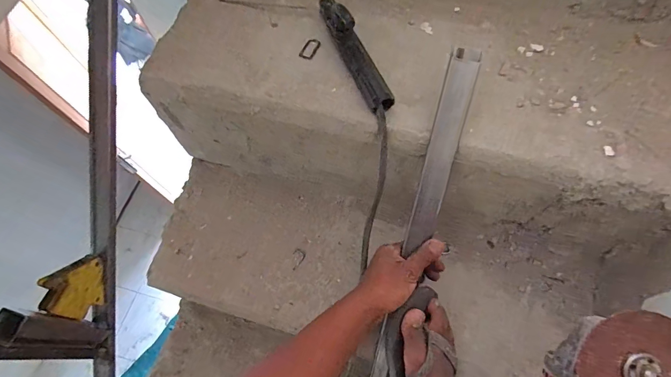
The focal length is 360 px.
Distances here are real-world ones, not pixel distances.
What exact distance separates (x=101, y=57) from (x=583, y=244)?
73.8 cm

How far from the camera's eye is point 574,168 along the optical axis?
1.388 ft

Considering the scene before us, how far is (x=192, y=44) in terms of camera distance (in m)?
0.524

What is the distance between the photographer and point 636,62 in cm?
46.9

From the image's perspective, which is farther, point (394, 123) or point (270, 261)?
point (270, 261)

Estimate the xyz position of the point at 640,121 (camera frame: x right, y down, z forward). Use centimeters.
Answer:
(36.3, -7.9, 43.2)

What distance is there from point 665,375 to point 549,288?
31.8 centimetres

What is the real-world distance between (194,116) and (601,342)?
0.547m

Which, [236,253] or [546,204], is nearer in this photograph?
[546,204]

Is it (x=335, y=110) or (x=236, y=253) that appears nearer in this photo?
(x=335, y=110)

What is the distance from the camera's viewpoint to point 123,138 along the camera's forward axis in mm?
2484

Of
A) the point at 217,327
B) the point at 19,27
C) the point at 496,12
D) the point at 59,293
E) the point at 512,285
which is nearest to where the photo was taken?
the point at 59,293

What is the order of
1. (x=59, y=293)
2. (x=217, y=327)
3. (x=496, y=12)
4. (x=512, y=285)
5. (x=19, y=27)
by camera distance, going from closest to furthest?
(x=59, y=293) < (x=496, y=12) < (x=512, y=285) < (x=217, y=327) < (x=19, y=27)

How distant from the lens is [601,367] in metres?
0.283

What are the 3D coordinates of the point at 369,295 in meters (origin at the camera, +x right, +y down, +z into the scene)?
(0.040, 0.127, 0.432)

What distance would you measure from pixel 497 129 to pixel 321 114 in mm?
219

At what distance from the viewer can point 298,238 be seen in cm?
63.1

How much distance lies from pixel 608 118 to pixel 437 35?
24.0 cm

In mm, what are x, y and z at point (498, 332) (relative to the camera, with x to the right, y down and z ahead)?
(255, 226, 568)

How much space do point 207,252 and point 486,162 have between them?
0.469 metres

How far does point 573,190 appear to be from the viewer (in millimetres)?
442

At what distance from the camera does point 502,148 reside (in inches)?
17.16

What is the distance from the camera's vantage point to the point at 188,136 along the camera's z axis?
2.028 ft
